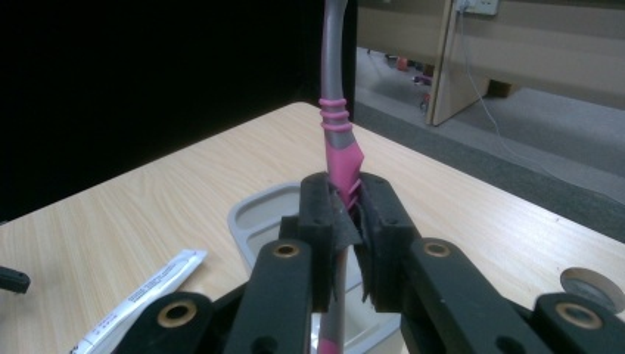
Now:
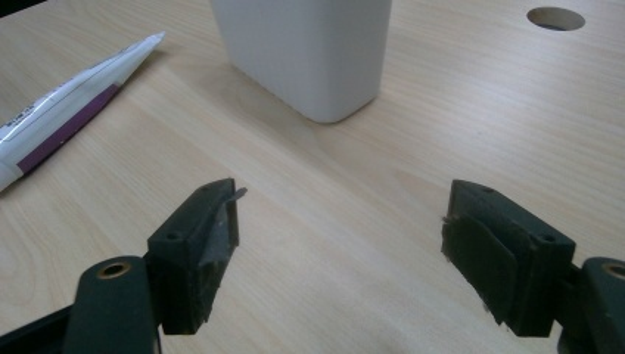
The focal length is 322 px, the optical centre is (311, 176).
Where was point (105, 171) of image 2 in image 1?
out of view
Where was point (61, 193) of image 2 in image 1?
out of view
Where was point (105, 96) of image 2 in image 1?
hidden
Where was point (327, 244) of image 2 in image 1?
out of view
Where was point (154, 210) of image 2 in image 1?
out of view
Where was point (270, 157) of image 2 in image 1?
out of view
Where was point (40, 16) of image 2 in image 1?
[116, 193]
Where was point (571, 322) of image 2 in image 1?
on the gripper
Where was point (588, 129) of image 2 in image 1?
out of view
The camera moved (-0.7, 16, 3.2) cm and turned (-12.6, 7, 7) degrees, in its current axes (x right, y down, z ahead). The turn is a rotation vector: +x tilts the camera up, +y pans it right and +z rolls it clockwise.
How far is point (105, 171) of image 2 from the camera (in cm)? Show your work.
Same point in image 1: out of view, so can't triangulate
Estimated depth ≈ 22.8 cm
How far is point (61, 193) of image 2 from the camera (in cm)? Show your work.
Same point in image 1: out of view, so can't triangulate
Estimated depth ≈ 21.8 cm
